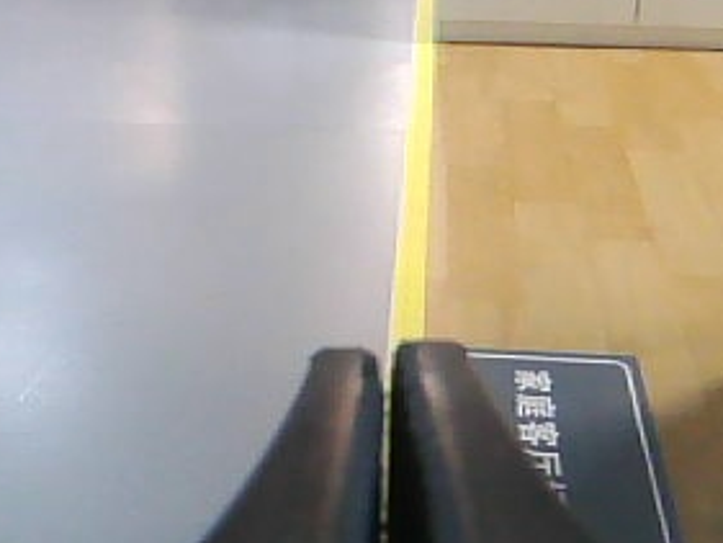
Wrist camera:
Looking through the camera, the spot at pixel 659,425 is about 170 centimeters away.
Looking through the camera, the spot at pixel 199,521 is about 158 centimeters away.
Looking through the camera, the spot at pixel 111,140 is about 251 centimeters away.
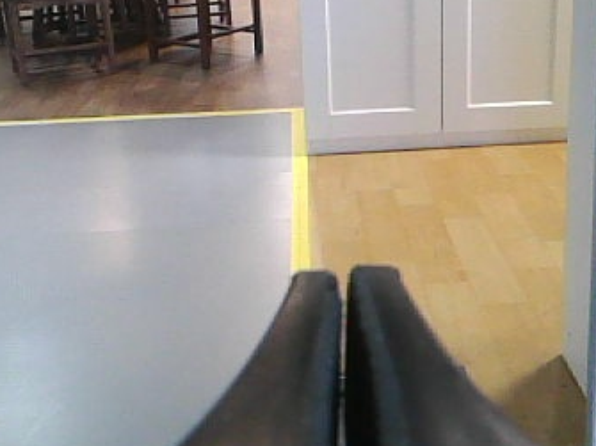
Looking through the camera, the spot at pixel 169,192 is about 276 centimeters away.
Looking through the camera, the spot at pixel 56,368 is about 196 centimeters away.
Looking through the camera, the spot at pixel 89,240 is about 253 centimeters away.
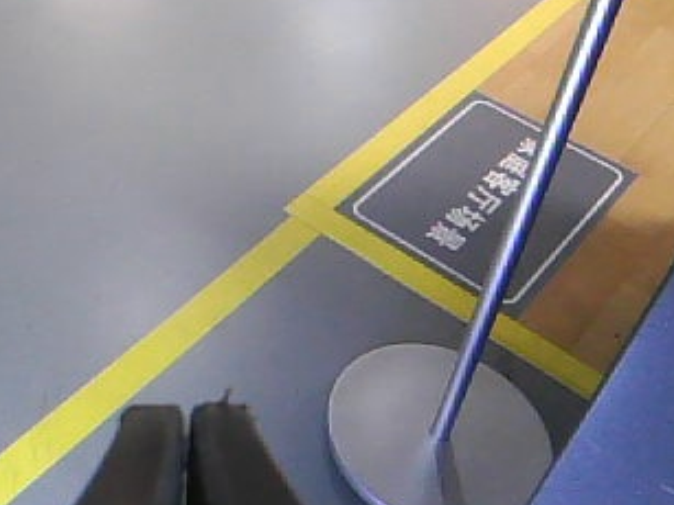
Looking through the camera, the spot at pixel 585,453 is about 67 centimeters away.
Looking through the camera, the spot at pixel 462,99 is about 189 centimeters away.
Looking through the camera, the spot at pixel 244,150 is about 170 centimeters away.
